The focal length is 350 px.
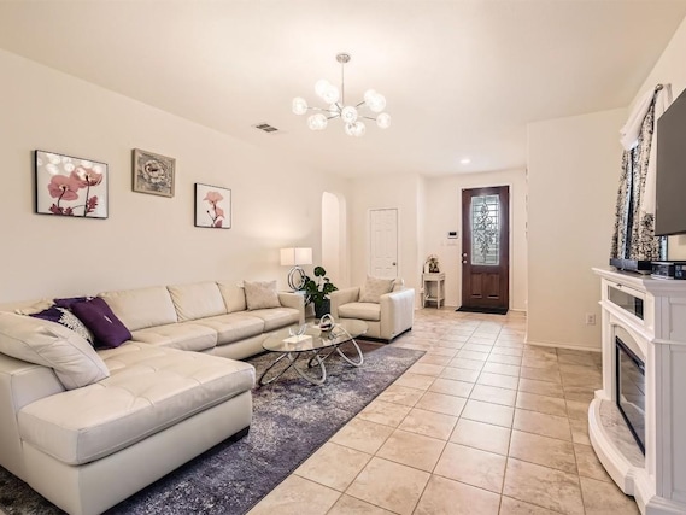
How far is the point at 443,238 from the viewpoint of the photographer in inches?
276

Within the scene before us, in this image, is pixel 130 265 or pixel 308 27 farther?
pixel 130 265

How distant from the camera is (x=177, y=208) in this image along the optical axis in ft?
12.9

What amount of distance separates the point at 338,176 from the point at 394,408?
16.6 feet

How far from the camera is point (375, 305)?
452 cm

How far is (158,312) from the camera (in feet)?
10.9

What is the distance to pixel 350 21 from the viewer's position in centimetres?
222

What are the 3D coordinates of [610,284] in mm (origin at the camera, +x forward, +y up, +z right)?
(2145, -167, 1689)

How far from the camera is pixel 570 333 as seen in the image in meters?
3.89

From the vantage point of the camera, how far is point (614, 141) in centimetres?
358

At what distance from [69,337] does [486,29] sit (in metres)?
3.05

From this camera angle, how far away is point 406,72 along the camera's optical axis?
2.83 metres

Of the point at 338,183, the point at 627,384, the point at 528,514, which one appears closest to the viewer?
the point at 528,514

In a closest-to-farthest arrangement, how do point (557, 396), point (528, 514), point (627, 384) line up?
point (528, 514) → point (627, 384) → point (557, 396)

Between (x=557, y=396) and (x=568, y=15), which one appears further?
(x=557, y=396)

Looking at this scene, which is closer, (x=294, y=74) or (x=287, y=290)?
(x=294, y=74)

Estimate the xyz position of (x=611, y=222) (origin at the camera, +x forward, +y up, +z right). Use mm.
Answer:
(3647, 374, 2884)

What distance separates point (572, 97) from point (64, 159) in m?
4.56

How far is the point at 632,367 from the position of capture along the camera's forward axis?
74.0 inches

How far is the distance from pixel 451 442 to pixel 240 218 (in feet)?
12.0

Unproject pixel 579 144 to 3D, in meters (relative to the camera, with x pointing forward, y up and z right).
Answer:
(3.75, 1.24, 2.60)

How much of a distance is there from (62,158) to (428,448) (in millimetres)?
3519

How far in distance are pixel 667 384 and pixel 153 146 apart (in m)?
4.32
